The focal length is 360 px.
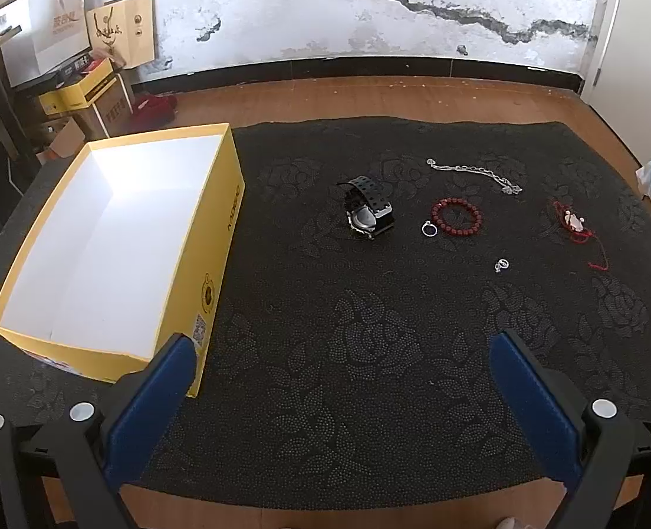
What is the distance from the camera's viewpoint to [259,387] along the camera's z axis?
337mm

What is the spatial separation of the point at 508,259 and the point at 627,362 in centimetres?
20.7

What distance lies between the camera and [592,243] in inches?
16.00

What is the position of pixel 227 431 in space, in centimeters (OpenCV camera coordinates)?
(-9.4, 16.0, 31.1)

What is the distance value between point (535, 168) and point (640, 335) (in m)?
0.312

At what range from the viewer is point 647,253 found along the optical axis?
38.5cm

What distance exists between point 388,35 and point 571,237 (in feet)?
4.660

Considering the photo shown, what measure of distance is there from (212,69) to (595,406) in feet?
6.116

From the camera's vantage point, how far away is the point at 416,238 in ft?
1.418

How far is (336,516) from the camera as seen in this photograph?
0.635m

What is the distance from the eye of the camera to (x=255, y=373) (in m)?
0.345

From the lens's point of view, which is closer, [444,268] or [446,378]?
[446,378]

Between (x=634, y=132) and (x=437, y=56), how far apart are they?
105.5 centimetres

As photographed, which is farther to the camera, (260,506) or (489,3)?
(489,3)

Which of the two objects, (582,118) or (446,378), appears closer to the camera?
(446,378)

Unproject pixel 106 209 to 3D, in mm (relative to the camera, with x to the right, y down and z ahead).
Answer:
(-344, -79, 488)

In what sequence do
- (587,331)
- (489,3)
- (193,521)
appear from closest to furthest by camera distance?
(587,331) → (193,521) → (489,3)

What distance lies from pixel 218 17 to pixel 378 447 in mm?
1717

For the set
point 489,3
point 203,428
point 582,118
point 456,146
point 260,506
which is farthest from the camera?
point 582,118

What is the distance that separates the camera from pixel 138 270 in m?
0.418

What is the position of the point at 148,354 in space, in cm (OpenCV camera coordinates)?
(-19.2, 10.1, 35.3)

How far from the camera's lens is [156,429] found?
0.083 meters

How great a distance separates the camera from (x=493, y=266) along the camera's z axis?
0.400m
